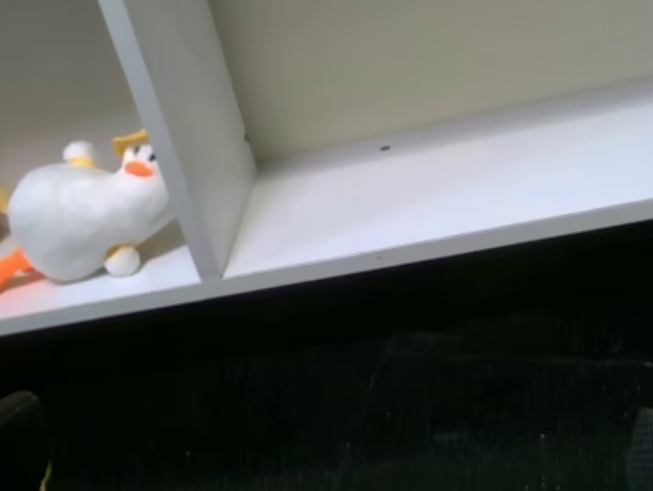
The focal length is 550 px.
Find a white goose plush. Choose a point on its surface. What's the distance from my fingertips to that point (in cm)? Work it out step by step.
Where the fingertips would meet: pixel (310, 408), depth ≈ 9.9 cm
White goose plush: pixel (86, 211), depth ≈ 33.3 cm
Ahead = object depth − fingertip depth = 33.3 − 9.9 = 23.4 cm
Right of the fingertips ≈ -13.6 cm
Down from the fingertips ≈ -4.8 cm
Distance = √(ahead² + right² + down²) = √(23.4² + (-13.6)² + (-4.8)²) = 27.5 cm
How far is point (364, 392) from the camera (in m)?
0.338
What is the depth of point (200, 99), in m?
0.343
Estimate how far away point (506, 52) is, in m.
0.461
